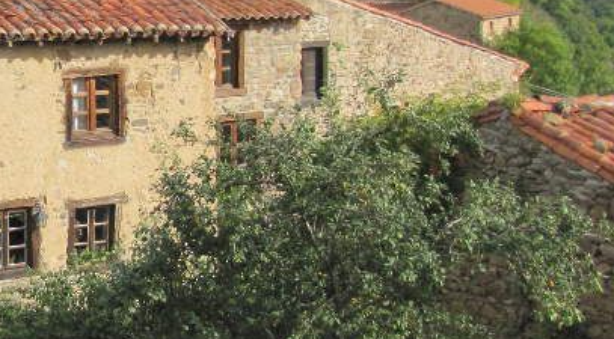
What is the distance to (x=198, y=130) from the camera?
21.6 meters

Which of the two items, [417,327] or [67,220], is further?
[67,220]

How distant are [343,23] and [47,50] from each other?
12744 millimetres

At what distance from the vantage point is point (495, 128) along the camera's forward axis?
13.5m

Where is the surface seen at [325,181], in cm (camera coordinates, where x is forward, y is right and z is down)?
(842, 12, 8)

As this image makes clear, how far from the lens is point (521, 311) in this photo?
1286 cm

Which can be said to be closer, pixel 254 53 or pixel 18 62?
pixel 18 62

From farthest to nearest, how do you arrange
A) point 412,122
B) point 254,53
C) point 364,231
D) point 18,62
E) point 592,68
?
point 592,68 > point 254,53 > point 18,62 > point 412,122 > point 364,231

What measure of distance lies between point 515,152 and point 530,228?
4.85 meters

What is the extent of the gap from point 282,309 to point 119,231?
12483mm

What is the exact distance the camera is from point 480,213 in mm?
8437

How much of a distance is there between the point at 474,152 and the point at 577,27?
186 feet

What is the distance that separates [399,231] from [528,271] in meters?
1.02

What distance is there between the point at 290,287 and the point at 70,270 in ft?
11.2

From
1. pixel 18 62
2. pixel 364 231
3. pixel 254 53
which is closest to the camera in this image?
pixel 364 231

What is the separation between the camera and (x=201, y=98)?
20810 millimetres

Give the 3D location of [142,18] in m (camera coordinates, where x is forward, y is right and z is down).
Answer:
(19.60, -2.63, -2.42)

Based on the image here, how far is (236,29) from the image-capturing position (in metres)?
26.7

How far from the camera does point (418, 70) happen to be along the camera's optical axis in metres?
32.4

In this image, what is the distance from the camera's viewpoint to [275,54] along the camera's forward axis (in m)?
28.0

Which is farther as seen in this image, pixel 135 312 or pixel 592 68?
pixel 592 68

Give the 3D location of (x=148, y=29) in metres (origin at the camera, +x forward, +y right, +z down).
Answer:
(19.46, -2.51, -2.23)

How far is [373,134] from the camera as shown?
933 centimetres
